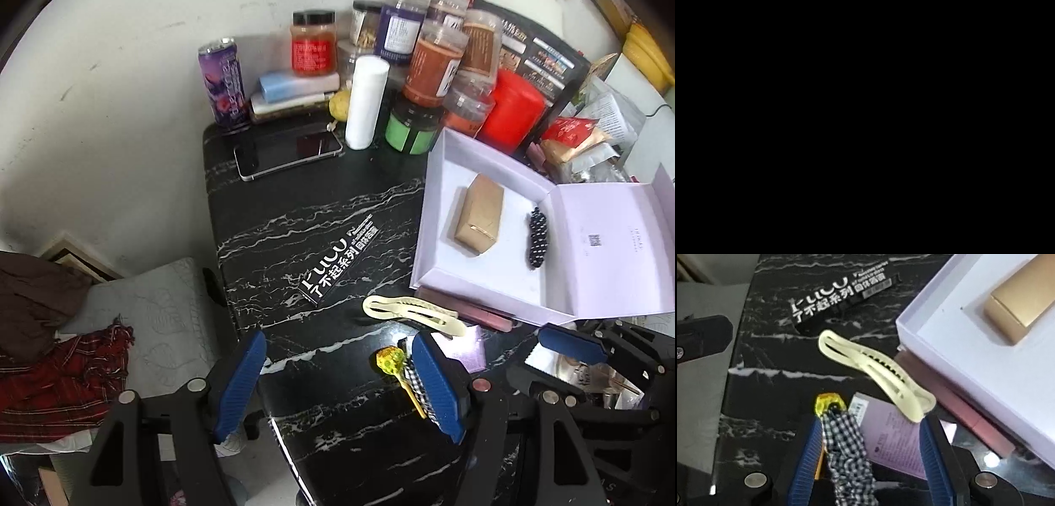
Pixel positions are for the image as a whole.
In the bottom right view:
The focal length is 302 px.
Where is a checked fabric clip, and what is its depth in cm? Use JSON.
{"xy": [850, 464], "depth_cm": 21.6}
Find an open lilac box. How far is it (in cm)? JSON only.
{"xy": [956, 273], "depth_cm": 27.1}
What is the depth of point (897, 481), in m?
0.234
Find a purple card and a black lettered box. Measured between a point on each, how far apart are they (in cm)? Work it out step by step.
Purple card: pixel (897, 444), depth ≈ 23.1 cm
Black lettered box: pixel (846, 302), depth ≈ 30.2 cm
Gap across the image ≈ 13.0 cm
Depth gap = 30.2 - 23.1 = 7.1 cm
Total distance = sqrt(gap across the image^2 + depth gap^2) = sqrt(13.0^2 + 7.1^2) = 14.8 cm
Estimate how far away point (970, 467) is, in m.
0.085
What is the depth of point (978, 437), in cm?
23.5
